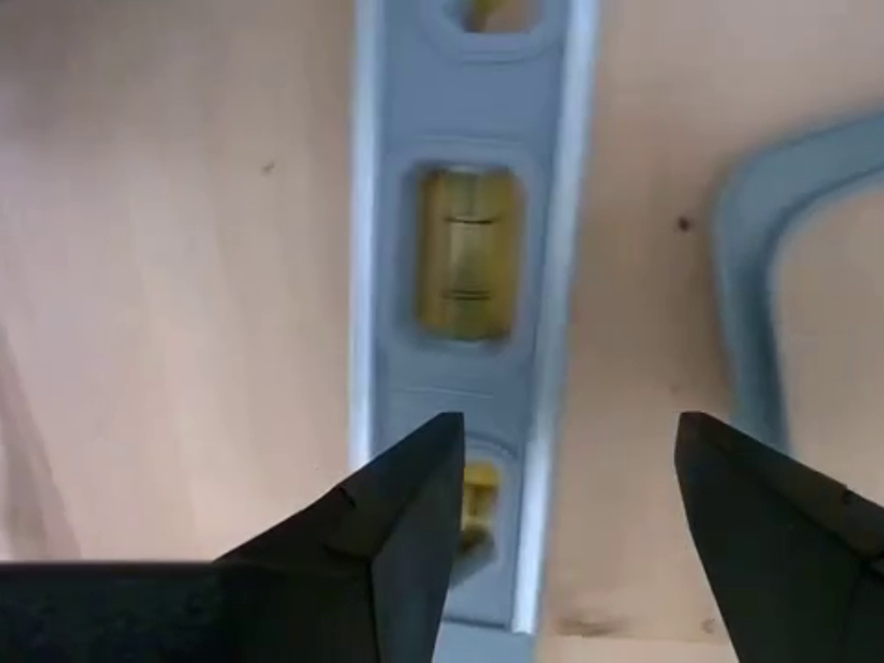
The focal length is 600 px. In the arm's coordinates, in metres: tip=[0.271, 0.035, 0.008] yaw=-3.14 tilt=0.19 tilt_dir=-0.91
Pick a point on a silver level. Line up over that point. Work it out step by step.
Silver level: at (459, 277)
Spot straight below the gripper: (585, 411)
Gap right in the image ≈ -0.024 m
Gap up in the image ≈ 0.029 m
Image right, in the arm's axes = (cos(yaw), sin(yaw)) = (cos(-3.14), sin(-3.14)) = (-1.000, -0.002)
Image up, in the arm's axes = (-sin(yaw), cos(yaw)) = (0.002, -1.000)
Move = gap right × image right + gap up × image up = -0.024 × (-1.000, -0.002) + 0.029 × (0.002, -1.000) = (0.024, -0.029) m
Target = tip + move = (0.271, 0.035) + (0.024, -0.029) = (0.295, 0.006) m
Length of the move = √(0.024² + (-0.029)²) = 0.038 m
Lined up to begin with (within 0.02 m)? 0.038 ≥ 0.02, so no
